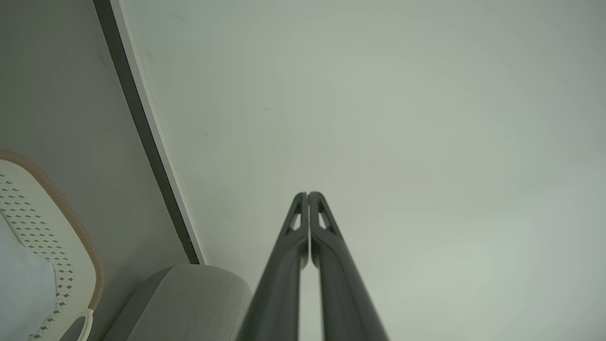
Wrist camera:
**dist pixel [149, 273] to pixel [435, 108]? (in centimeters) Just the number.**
97

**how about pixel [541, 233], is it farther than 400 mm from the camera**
yes

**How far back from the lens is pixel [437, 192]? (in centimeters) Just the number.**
73

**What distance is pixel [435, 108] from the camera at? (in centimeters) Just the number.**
59

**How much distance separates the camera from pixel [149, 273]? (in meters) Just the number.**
0.72

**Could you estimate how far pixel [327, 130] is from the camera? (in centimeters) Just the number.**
64

